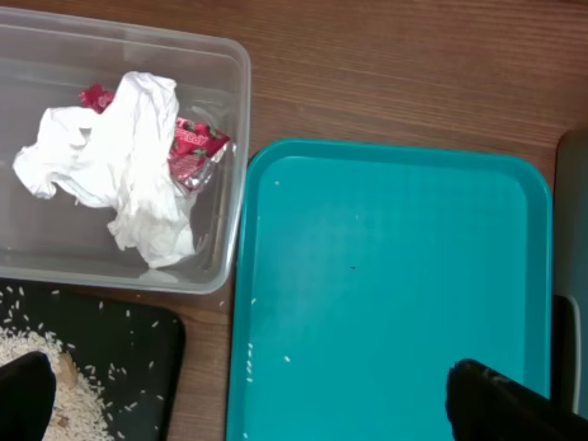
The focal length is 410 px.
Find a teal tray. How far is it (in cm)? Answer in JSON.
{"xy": [394, 261], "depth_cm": 40.0}
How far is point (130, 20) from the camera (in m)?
0.40
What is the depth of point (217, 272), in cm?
37.9
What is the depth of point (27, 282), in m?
0.37
